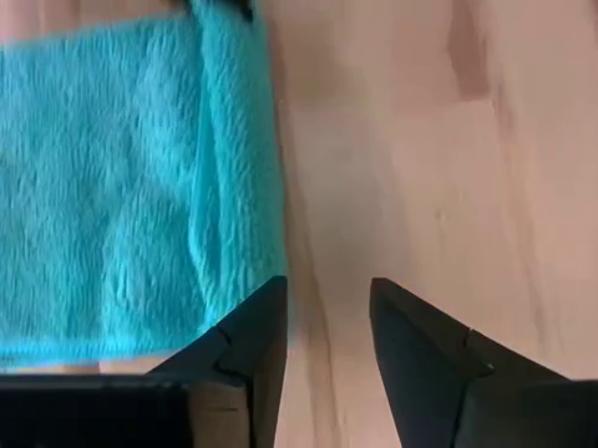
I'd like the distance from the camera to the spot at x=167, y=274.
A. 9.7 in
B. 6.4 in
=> B
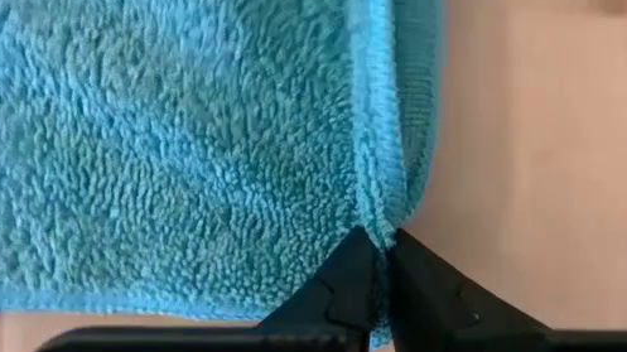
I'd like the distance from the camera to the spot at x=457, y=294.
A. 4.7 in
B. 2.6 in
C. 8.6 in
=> B
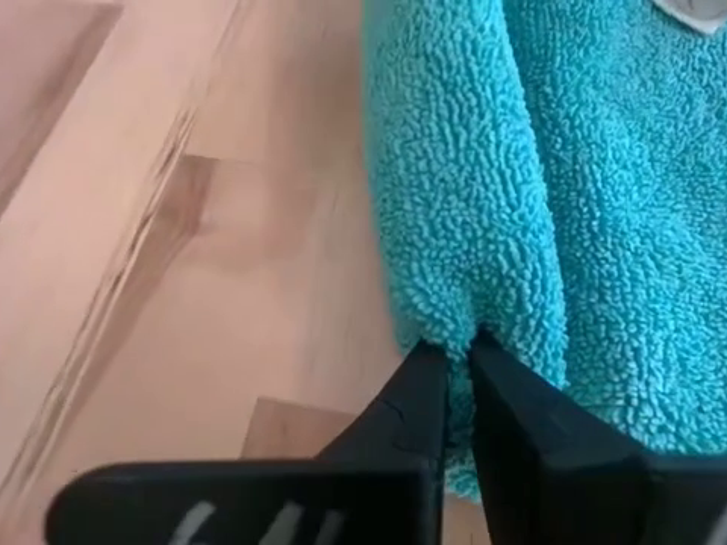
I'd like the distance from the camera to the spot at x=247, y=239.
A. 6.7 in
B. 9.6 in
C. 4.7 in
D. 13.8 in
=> C
